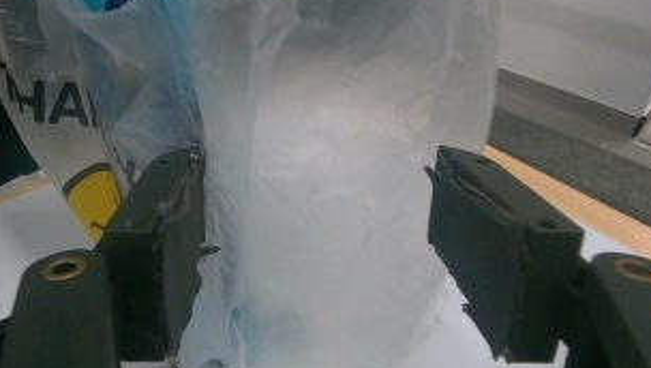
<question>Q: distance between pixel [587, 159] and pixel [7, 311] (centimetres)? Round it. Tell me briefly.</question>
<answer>Best guess: 158 cm.</answer>
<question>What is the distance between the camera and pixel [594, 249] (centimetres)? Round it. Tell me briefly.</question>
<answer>Around 39 cm.</answer>
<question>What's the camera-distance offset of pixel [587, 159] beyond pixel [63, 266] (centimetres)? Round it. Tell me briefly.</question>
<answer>That's about 145 cm.</answer>
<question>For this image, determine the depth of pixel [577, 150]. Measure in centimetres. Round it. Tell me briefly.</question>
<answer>The depth is 154 cm.</answer>
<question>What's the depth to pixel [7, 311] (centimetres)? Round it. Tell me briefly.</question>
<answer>It's about 33 cm away.</answer>
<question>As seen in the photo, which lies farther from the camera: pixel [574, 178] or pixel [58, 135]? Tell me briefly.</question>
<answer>Probably pixel [574, 178].</answer>
